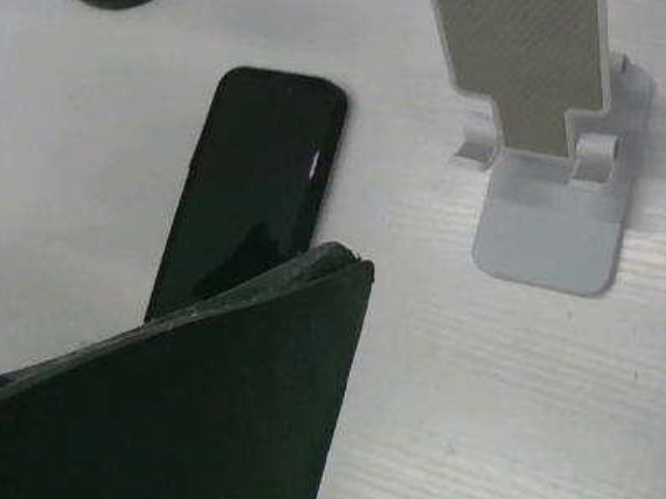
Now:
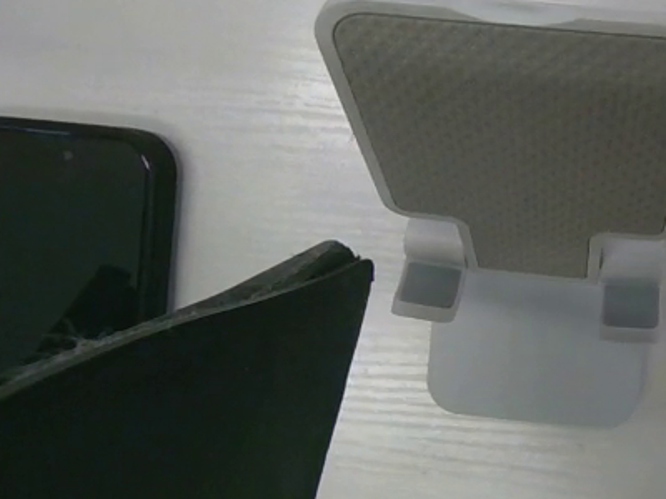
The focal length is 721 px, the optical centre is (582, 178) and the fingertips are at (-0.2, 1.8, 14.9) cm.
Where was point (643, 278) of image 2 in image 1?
[602, 156]
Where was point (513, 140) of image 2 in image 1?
[513, 29]
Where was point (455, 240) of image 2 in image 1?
[490, 117]
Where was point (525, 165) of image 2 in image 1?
[521, 48]
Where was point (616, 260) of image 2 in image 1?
[585, 142]
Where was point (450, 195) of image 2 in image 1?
[485, 75]
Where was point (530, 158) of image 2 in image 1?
[522, 43]
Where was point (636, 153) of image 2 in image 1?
[576, 38]
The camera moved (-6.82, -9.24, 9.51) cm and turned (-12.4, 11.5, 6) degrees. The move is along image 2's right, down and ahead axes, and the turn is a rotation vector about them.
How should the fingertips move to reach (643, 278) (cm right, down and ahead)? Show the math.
In image 1: (602, 156)
Lens distortion: small
Without the rotation = (602, 156) rotated by (12.4, -11.5, -6) degrees = (443, 0)
Parallax in y = 0 - 278 = -278 px
Pixels from centre = 0 - 178 = -178 px
Depth = (focal length × move down - pixels from centre × move ahead) / parallax = (721 × (-9.24) - (-178) × 9.51) / (-278) = (-6662.04 - (-1692.78)) / (-278) = -4969.26 / (-278) = 17.9 cm
Right of the camera = (x - centre x) × depth / focal length = (643 - 582) × 17.9 / 721 = 1.5 cm
Down from the camera = (y - centre y) × depth / focal length = (278 - 178) × 17.9 / 721 = 2.5 cm
From the fingertips = (right, down, depth) - fingertips = (1.5, 2.5, 17.9) - (-0.2, 1.8, 14.9) = (1.7, 0.7, 3.0) cm
Would the fingertips close on that exact spot? no
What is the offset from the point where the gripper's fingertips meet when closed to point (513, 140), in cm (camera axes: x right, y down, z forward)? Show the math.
In image 1: (513, 29)
Lens distortion: small
Without the rotation = (513, 29) rotated by (12.4, -11.5, -6) degrees = (325, -138)
Parallax in y = -138 - 140 = -278 px
Pixels from centre = -138 - 178 = -316 px
Depth = (focal length × move down - pixels from centre × move ahead) / parallax = (721 × (-9.24) - (-316) × 9.51) / (-278) = (-6662.04 - (-3005.16)) / (-278) = -3656.88 / (-278) = 13.2 cm
Right of the camera = (x - centre x) × depth / focal length = (513 - 582) × 13.2 / 721 = -1.3 cm
Down from the camera = (y - centre y) × depth / focal length = (140 - 178) × 13.2 / 721 = -0.7 cm
From the fingertips = (right, down, depth) - fingertips = (-1.3, -0.7, 13.2) - (-0.2, 1.8, 14.9) = (-1.1, -2.5, -1.7) cm
Would the fingertips close on that exact spot? no
